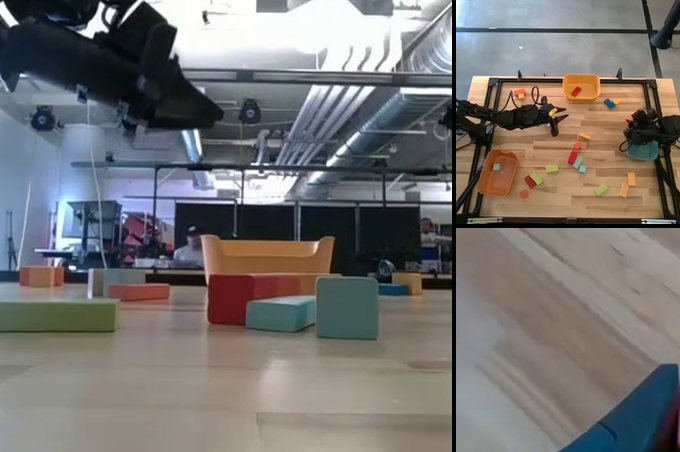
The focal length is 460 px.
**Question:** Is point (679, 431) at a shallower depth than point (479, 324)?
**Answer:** yes

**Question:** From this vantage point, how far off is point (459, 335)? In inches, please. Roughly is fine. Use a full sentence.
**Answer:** Point (459, 335) is at a depth of 10 inches.

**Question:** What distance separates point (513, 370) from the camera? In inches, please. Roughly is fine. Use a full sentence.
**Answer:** The depth of point (513, 370) is 10 inches.

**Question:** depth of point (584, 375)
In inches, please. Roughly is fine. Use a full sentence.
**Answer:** The scene depth at point (584, 375) is 9 inches.

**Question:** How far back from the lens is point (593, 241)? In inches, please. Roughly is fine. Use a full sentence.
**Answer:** The distance between the lens and point (593, 241) is 11 inches.

